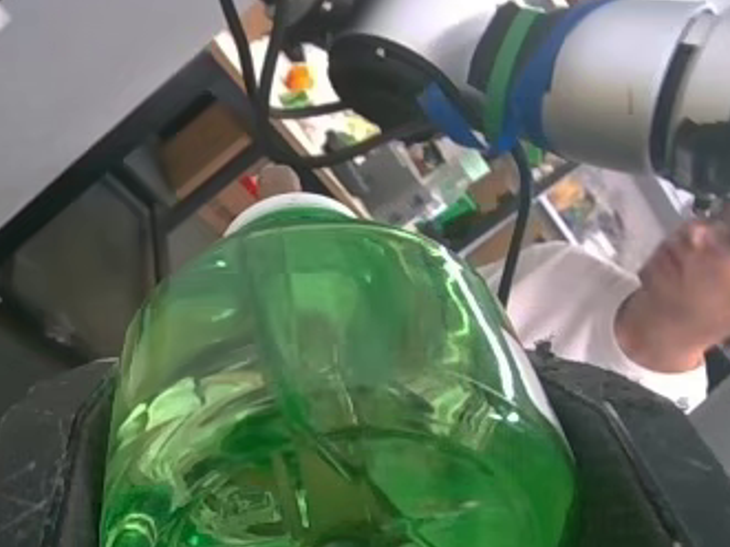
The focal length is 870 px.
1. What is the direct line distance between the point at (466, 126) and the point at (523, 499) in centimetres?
Roughly 29 cm
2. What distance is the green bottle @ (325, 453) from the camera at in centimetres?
Roughly 7 cm
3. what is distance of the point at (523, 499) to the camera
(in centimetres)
Roughly 7 cm
